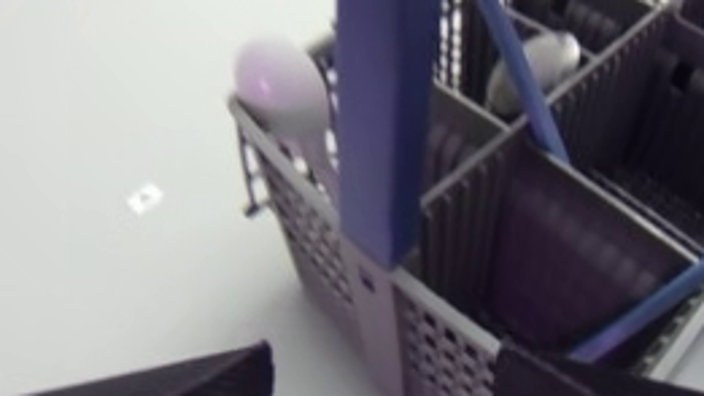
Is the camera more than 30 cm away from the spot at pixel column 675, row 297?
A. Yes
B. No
B.
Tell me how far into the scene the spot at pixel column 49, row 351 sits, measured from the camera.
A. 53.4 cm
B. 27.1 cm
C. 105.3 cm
B.
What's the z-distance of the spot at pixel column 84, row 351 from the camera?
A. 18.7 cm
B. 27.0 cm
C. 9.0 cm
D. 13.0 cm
B.
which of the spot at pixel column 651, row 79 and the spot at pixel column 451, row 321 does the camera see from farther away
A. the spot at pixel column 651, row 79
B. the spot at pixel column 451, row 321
A.
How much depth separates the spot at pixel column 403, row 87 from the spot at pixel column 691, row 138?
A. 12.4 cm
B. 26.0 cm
A.
